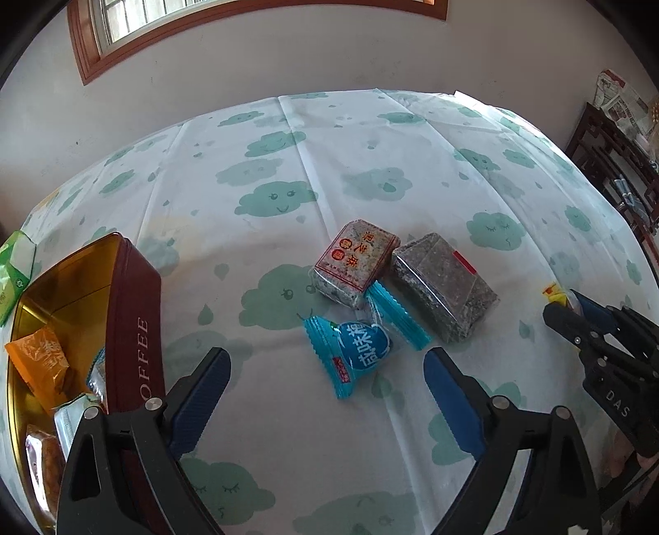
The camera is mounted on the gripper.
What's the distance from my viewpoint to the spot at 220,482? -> around 9.5 cm
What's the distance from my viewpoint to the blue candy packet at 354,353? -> around 11.3 cm
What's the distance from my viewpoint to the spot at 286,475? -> around 10.1 cm
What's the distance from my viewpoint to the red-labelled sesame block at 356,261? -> around 13.8 cm
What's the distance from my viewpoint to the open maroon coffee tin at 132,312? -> around 11.2 cm
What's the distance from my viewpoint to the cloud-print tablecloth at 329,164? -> around 22.3 cm
